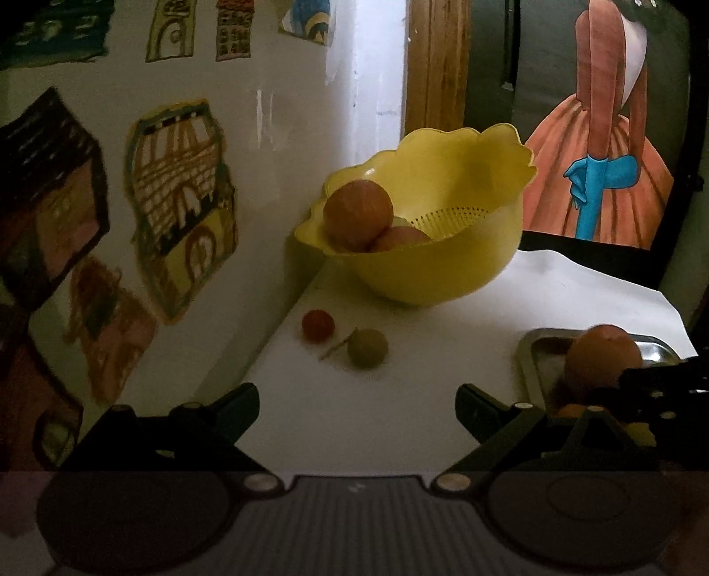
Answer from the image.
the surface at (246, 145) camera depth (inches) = 7.1
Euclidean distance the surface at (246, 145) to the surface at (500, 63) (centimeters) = 55.4
